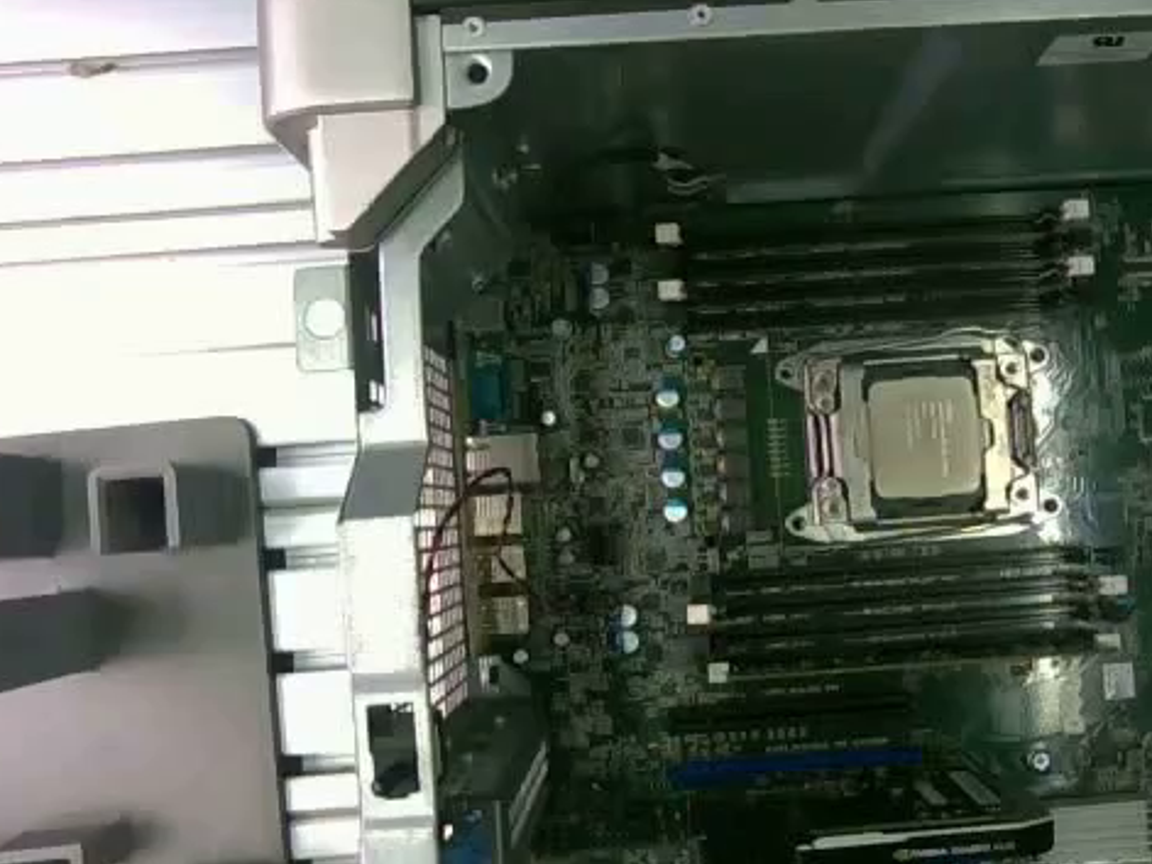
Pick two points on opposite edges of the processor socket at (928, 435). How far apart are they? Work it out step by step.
True size ≈ 8.4 cm
Endpoints: (807, 444), (1034, 428)
Apparent size = √((1034 - 807)² + (444 - 428)²) = 228 px
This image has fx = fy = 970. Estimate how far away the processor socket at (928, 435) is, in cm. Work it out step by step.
Distance = focal length · true size / apparent size = 970 · 8.4 / 228 = 35.7 cm
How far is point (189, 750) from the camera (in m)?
0.362
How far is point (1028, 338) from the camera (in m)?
0.361
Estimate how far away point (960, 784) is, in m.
0.314
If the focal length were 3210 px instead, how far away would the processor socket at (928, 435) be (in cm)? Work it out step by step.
Distance = focal length · true size / apparent size = 3210 · 8.4 / 228 = 118.3 cm
